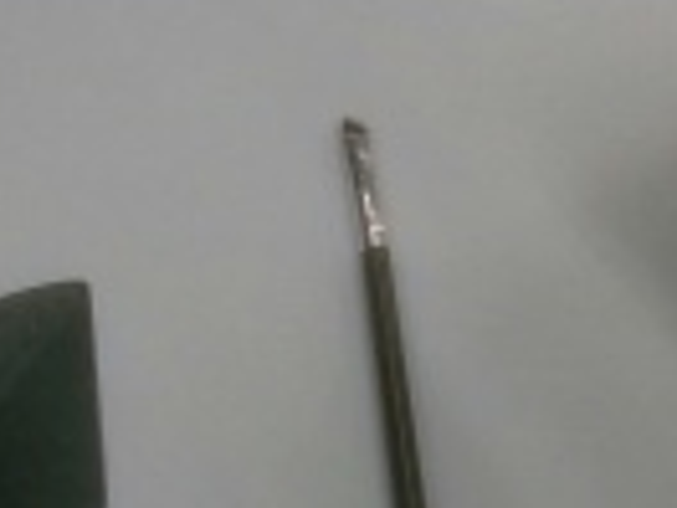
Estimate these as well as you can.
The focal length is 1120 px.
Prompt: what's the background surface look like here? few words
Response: light grey, smooth surface

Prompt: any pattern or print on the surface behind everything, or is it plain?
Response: plain, no pattern

Prompt: Say the depth of the thin black brush near (402, 479).
Response: Around 21.2cm.

Prompt: is the spot at pixel (48, 254) closer than 10cm to the camera
Yes or no?
Response: No.

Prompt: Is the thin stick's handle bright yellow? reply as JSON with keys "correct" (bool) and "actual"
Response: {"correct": false, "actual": "dark, blackish"}

